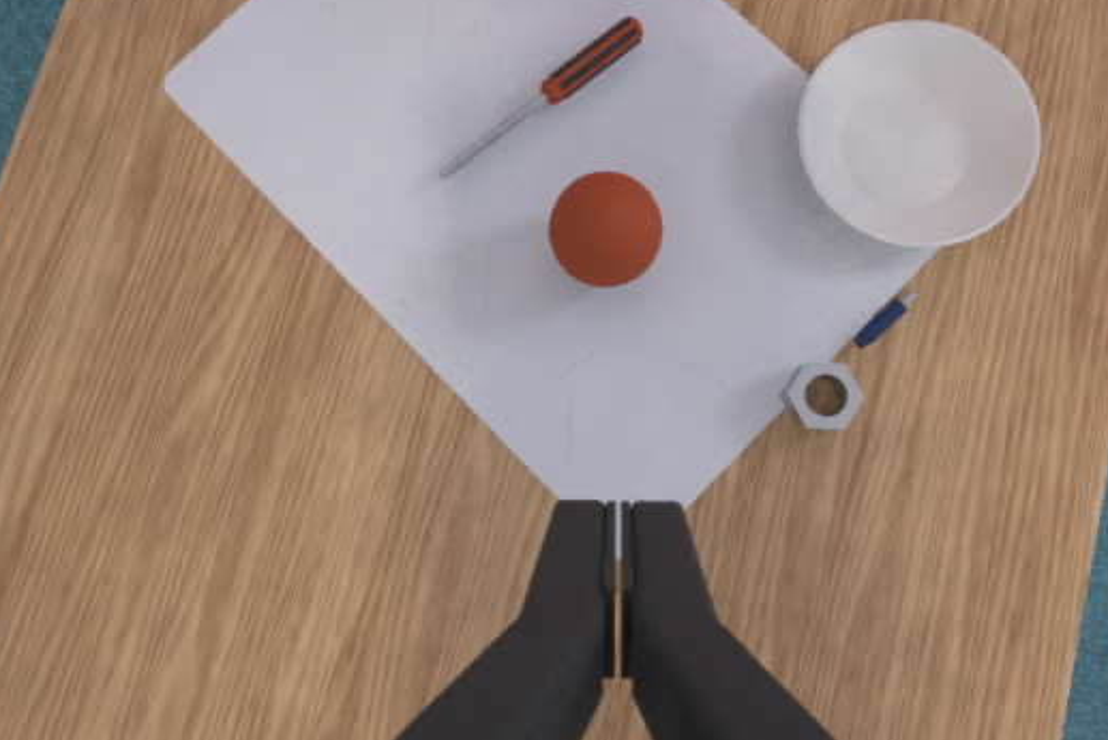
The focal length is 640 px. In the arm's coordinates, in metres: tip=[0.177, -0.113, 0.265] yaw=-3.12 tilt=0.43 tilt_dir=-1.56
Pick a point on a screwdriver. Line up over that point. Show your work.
Screwdriver: pixel (560, 84)
Where the gripper would land: (616, 464)
Gap right in the picture ≈ -0.037 m
Gap up in the picture ≈ 0.237 m
Picture right, in the arm's axes = (cos(yaw), sin(yaw)) = (cos(-3.12), sin(-3.12)) = (-1.000, -0.022)
Picture up, in the arm's axes = (-sin(yaw), cos(yaw)) = (0.022, -1.000)
Move = gap right × picture right + gap up × picture up = -0.037 × (-1.000, -0.022) + 0.237 × (0.022, -1.000) = (0.042, -0.236) m
Goal = tip + move = (0.177, -0.113) + (0.042, -0.236) = (0.219, -0.349) m
Distance to move = √(0.042² + (-0.236)²) = 0.240 m
Lined up before moving (within 0.02 m)? 0.240 ≥ 0.02, so no
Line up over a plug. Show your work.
Plug: pixel (884, 320)
Where the gripper would land: (616, 464)
Gap right in the picture ≈ 0.161 m
Gap up in the picture ≈ 0.088 m
Picture right, in the arm's axes = (cos(yaw), sin(yaw)) = (cos(-3.12), sin(-3.12)) = (-1.000, -0.022)
Picture up, in the arm's axes = (-sin(yaw), cos(yaw)) = (0.022, -1.000)
Move = gap right × picture right + gap up × picture up = 0.161 × (-1.000, -0.022) + 0.088 × (0.022, -1.000) = (-0.159, -0.092) m
Goal = tip + move = (0.177, -0.113) + (-0.159, -0.092) = (0.018, -0.205) m
Distance to move = √((-0.159)² + (-0.092)²) = 0.184 m
Lined up before moving (within 0.02 m)? 0.184 ≥ 0.02, so no
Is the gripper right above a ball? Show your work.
Ball: pixel (605, 228)
Where the gripper would land: (616, 464)
Gap right in the picture ≈ -0.006 m
Gap up in the picture ≈ 0.127 m
Picture right, in the arm's axes = (cos(yaw), sin(yaw)) = (cos(-3.12), sin(-3.12)) = (-1.000, -0.022)
Picture up, in the arm's axes = (-sin(yaw), cos(yaw)) = (0.022, -1.000)
Move = gap right × picture right + gap up × picture up = -0.006 × (-1.000, -0.022) + 0.127 × (0.022, -1.000) = (0.009, -0.127) m
Goal = tip + move = (0.177, -0.113) + (0.009, -0.127) = (0.186, -0.240) m
Distance to move = √(0.009² + (-0.127)²) = 0.127 m
Lined up (within 0.02 m)? 0.127 ≥ 0.02, so no
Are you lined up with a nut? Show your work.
Nut: pixel (841, 389)
Where the gripper would land: (616, 464)
Gap right in the picture ≈ 0.133 m
Gap up in the picture ≈ 0.046 m
Picture right, in the arm's axes = (cos(yaw), sin(yaw)) = (cos(-3.12), sin(-3.12)) = (-1.000, -0.022)
Picture up, in the arm's axes = (-sin(yaw), cos(yaw)) = (0.022, -1.000)
Move = gap right × picture right + gap up × picture up = 0.133 × (-1.000, -0.022) + 0.046 × (0.022, -1.000) = (-0.132, -0.049) m
Goal = tip + move = (0.177, -0.113) + (-0.132, -0.049) = (0.045, -0.162) m
Distance to move = √((-0.132)² + (-0.049)²) = 0.141 m
Lined up (within 0.02 m)? 0.141 ≥ 0.02, so no
